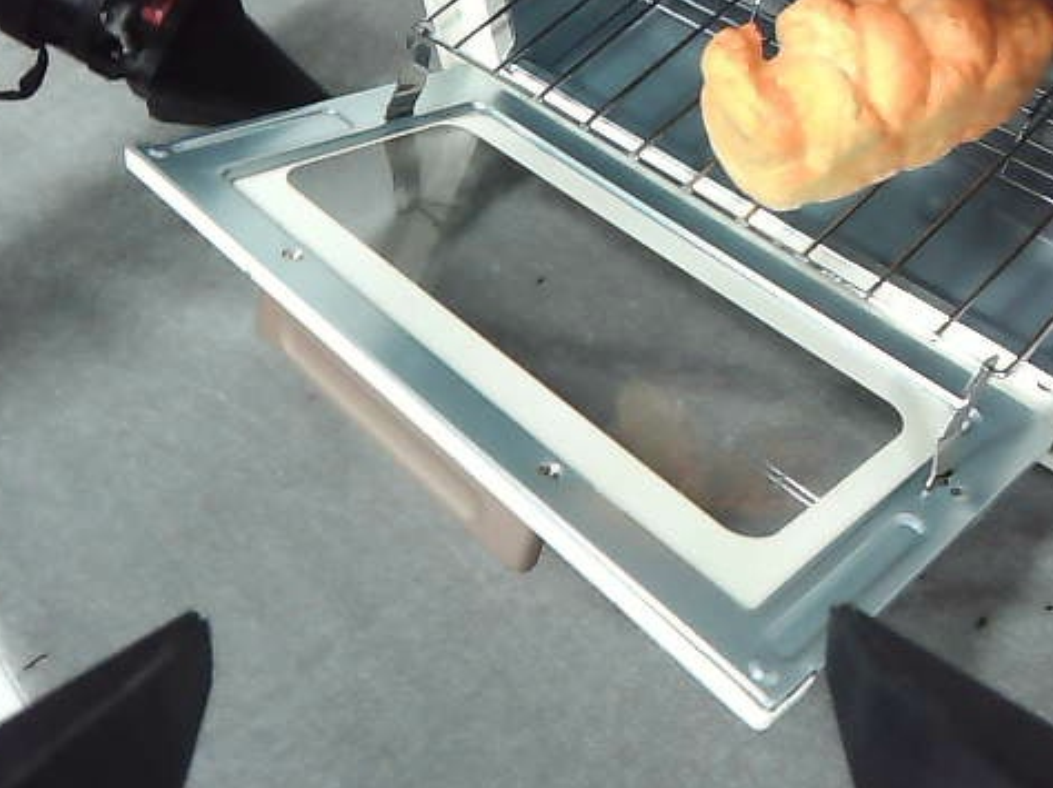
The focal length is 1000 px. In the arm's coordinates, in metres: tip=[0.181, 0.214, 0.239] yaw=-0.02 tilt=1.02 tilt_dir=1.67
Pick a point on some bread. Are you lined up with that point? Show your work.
Bread: at (889, 74)
Where the gripper would land, going straight down: below the image
Error right in the image ≈ 0.093 m
Error up in the image ≈ 0.200 m
Image right, in the arm's axes = (cos(yaw), sin(yaw)) = (cos(-0.02), sin(-0.02)) = (1.000, -0.020)
Image up, in the arm's axes = (-sin(yaw), cos(yaw)) = (0.020, 1.000)
Move = error right · image right + error up · image up = 0.093 · (1.000, -0.020) + 0.200 · (0.020, 1.000) = (0.097, 0.198) m
Target = tip + move = (0.181, 0.214) + (0.097, 0.198) = (0.278, 0.412) m
Length of the move = √(0.097² + 0.198²) = 0.220 m
Lined up (within 0.02 m)? 0.220 ≥ 0.02, so no
